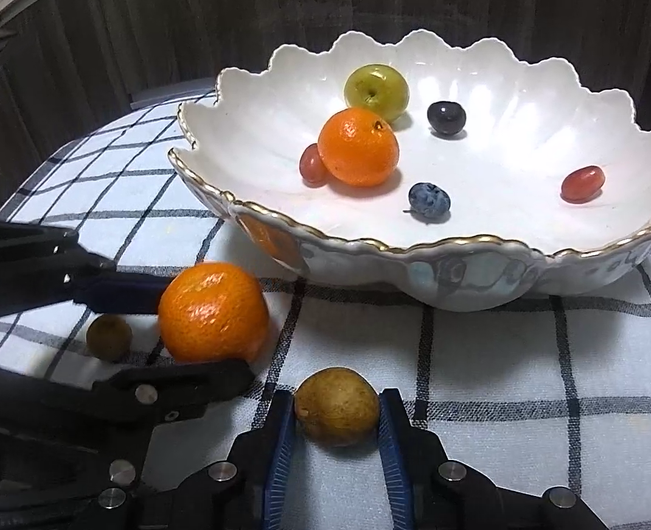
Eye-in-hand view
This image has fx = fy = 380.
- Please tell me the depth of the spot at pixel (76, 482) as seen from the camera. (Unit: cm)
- 6.2 centimetres
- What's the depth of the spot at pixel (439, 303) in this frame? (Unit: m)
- 0.121 metres
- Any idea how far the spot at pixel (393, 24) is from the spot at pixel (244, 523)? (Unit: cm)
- 64.8 centimetres
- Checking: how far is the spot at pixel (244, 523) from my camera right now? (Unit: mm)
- 62 millimetres
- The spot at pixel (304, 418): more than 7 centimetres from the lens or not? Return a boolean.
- true
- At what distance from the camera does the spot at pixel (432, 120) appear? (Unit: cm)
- 25.1 centimetres
